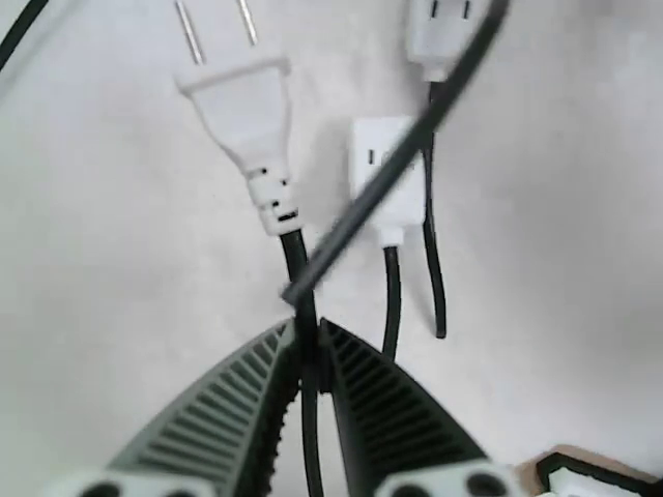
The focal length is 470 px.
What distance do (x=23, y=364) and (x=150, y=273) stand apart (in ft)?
0.311

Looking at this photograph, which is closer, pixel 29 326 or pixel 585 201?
pixel 585 201

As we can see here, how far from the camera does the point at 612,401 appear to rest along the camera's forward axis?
0.246m

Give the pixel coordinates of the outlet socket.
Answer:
(405, 203)

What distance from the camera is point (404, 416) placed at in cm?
9.8

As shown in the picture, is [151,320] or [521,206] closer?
[521,206]

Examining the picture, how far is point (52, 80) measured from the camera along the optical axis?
193 millimetres

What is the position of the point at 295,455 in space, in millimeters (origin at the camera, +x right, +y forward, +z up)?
(-14, 266, -119)

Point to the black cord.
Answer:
(293, 255)

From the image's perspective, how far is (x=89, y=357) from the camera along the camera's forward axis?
0.248m

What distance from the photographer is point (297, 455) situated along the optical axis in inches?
10.46

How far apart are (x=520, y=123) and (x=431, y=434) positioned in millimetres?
146

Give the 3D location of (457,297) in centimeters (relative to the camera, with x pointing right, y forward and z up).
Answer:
(6.5, 22.6, -2.6)

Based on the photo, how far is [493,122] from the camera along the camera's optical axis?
19.4cm

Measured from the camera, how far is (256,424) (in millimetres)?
92

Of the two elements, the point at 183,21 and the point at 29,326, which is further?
the point at 29,326

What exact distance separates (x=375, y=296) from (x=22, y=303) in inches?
6.94

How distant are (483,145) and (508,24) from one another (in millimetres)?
46

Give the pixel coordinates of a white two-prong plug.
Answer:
(240, 109)

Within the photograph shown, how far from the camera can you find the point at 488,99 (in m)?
0.191
